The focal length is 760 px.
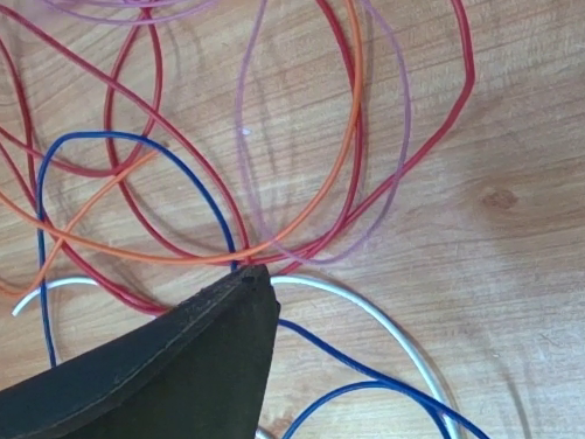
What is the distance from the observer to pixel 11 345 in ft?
1.070

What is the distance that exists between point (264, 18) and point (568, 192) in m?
0.098

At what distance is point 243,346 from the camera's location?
0.131 m

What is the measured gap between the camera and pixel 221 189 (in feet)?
0.778

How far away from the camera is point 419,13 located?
183 millimetres

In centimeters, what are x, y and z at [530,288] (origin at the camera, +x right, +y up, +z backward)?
(5.9, -1.7, -17.9)

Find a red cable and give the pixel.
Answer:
[466, 72]

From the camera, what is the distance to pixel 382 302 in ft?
0.683

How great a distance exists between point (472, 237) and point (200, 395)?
0.098 m

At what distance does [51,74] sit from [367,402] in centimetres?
15.5

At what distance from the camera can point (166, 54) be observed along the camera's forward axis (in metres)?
0.240

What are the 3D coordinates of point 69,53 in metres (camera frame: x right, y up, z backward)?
(-0.072, 0.055, -0.267)

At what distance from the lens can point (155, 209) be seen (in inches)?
10.13

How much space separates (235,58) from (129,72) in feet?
0.146

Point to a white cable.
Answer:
(410, 334)

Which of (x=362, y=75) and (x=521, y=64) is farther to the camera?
(x=362, y=75)

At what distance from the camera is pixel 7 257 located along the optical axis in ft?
1.029

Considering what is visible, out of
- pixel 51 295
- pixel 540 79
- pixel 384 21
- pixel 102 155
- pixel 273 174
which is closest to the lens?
pixel 540 79

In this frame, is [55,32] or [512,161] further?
[55,32]
